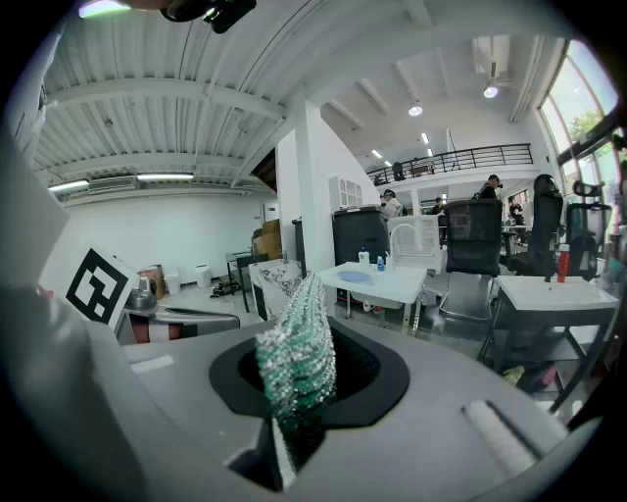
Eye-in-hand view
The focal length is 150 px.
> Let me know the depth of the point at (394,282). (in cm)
79.3 centimeters.
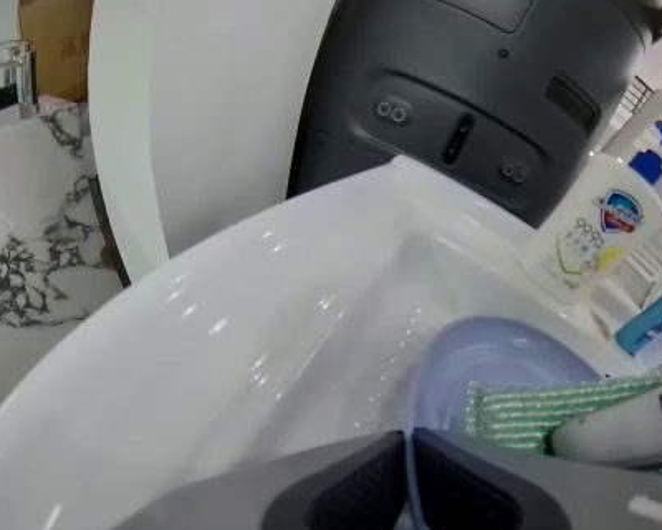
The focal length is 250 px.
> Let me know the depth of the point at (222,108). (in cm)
27.5 centimeters.
